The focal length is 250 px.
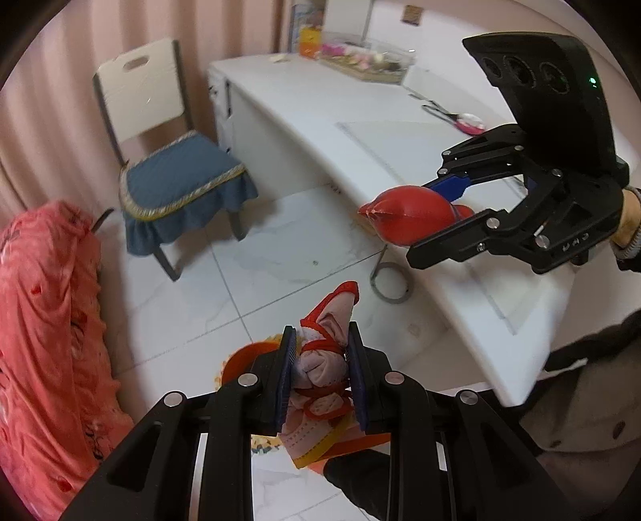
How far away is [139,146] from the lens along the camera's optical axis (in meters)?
0.844

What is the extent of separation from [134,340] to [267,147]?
0.985 meters

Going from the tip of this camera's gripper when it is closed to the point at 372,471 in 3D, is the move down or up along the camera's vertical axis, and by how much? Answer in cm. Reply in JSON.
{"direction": "down", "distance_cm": 43.8}

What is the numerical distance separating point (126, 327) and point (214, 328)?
42.5 centimetres

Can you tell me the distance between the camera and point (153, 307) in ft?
2.844

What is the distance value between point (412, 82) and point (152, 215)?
0.970 m

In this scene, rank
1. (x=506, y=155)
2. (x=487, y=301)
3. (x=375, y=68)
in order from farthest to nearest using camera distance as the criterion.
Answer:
1. (x=375, y=68)
2. (x=487, y=301)
3. (x=506, y=155)

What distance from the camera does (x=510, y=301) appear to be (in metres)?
0.241

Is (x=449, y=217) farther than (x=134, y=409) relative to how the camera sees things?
No

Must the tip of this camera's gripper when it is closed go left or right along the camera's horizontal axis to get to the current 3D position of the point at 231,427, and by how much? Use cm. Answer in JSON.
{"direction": "left", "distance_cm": 2.3}

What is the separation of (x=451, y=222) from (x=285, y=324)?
2.788 ft

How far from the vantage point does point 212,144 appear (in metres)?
0.790

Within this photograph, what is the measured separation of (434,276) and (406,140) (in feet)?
0.986

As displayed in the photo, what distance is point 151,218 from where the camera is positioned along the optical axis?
61.7 cm

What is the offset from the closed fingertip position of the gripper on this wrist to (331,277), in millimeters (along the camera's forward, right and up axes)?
(909, 55, 26)

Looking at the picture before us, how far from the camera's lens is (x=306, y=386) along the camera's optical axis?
0.087 metres

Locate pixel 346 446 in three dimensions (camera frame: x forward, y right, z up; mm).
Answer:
(88, 12, -74)

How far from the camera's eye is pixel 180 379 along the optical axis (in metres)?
0.749

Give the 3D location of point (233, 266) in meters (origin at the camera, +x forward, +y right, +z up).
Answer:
(1.012, -0.364, 0.041)

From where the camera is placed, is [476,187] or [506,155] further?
[476,187]

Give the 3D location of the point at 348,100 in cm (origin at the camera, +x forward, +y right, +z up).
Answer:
(46.7, 7.0, 40.9)

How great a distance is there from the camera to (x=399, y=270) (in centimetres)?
109.2

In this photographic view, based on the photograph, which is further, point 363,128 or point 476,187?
point 363,128

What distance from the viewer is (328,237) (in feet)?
3.763

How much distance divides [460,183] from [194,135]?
1.072 m

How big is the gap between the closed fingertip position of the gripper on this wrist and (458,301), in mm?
180

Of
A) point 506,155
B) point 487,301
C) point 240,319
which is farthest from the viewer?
point 240,319
